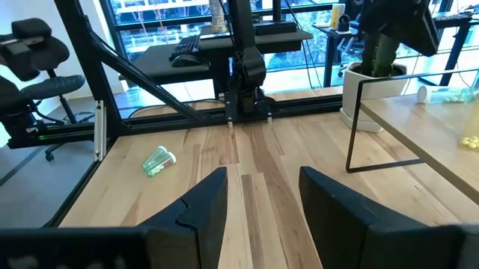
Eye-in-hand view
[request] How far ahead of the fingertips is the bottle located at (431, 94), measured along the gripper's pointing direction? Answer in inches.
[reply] 10.8
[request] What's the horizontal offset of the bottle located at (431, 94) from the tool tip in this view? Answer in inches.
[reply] right by 11.0
